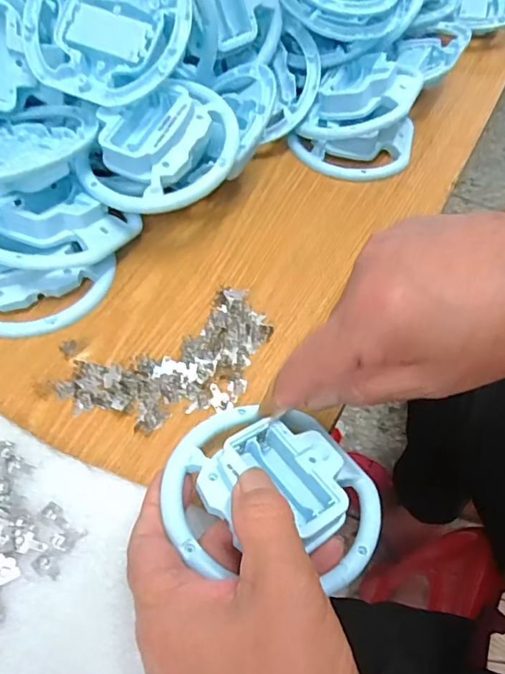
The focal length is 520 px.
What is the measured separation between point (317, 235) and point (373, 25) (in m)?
0.168

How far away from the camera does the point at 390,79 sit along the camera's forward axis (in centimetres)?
41.6

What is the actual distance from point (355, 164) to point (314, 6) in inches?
4.30

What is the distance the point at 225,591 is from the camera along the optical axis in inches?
7.04

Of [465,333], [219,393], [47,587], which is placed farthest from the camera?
[219,393]

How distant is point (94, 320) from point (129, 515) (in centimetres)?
13.5

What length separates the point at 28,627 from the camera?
0.218m

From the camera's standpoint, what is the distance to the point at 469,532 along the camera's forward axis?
579mm

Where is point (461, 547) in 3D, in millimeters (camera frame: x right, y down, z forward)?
(247, 248, 555)

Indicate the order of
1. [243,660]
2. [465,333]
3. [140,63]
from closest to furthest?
[243,660]
[465,333]
[140,63]

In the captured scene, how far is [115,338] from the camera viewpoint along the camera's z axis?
0.329 metres

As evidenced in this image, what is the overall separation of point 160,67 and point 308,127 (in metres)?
0.128

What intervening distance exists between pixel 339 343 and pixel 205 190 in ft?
0.586

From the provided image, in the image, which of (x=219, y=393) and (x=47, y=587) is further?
(x=219, y=393)

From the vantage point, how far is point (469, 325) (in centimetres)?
19.2

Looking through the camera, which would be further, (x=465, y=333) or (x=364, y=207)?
(x=364, y=207)

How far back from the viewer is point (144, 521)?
222 mm

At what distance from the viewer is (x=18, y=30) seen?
37.5 cm

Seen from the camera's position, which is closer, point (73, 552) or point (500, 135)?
point (73, 552)

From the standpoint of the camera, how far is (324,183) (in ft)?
1.384

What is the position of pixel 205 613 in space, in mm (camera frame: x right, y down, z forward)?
(-17, 97, 168)

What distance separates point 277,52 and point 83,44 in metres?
0.153

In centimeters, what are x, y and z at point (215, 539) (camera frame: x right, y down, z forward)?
(-1.7, 9.1, 22.0)
